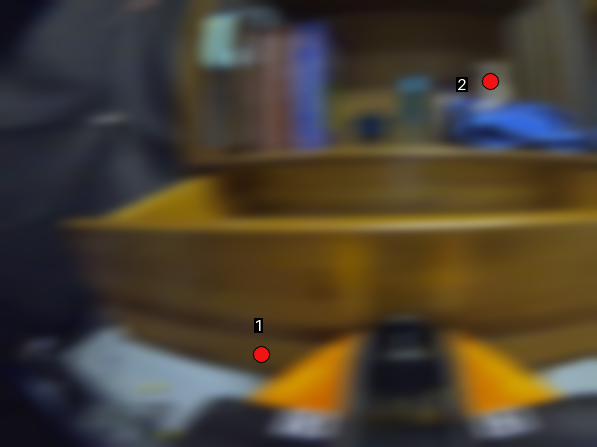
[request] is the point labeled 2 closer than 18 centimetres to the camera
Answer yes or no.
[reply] No.
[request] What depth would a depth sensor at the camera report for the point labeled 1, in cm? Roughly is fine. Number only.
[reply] 18
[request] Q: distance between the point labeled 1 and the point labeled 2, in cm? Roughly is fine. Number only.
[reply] 65
